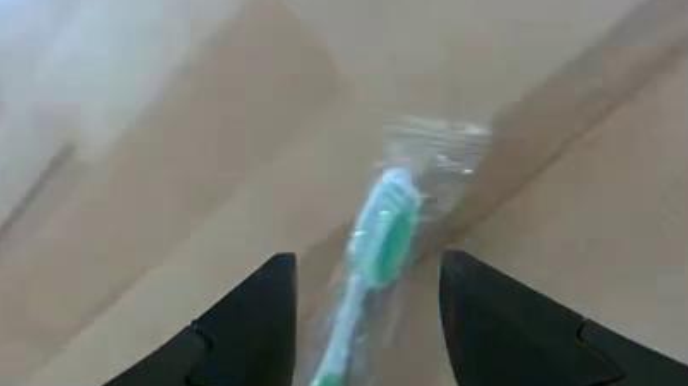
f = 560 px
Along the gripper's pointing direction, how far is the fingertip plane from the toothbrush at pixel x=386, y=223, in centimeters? 4.6
